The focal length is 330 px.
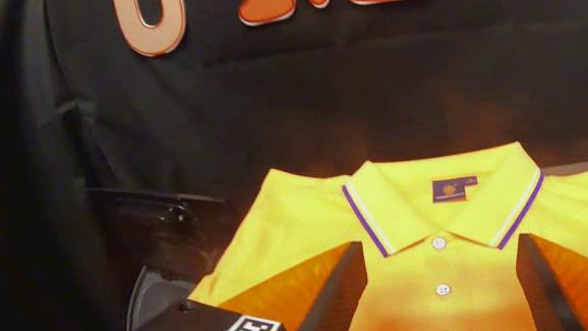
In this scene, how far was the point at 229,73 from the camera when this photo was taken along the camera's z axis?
705 mm

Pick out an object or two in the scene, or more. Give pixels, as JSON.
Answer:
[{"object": "yellow polo shirt", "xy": [442, 222]}]

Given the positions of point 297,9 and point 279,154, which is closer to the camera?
point 297,9

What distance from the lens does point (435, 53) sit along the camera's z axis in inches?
20.76

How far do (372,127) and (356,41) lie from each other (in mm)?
212

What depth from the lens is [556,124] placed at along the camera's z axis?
0.53 metres

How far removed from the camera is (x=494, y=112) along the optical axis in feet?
1.84

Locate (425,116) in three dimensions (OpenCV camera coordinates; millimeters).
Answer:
(266, -113, 617)

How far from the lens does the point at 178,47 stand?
2.329 feet

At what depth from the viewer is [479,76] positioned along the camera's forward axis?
0.53 m

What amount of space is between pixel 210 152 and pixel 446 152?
1.990 ft

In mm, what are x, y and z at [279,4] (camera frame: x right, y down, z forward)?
(-54, -338, 562)

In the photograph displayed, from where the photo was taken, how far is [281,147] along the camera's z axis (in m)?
0.78

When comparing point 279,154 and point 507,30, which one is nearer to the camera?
point 507,30

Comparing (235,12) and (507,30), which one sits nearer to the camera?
(507,30)

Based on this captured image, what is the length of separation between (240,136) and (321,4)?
409 mm

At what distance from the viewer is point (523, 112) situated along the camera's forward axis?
0.54 m

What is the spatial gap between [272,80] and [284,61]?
2.29 inches
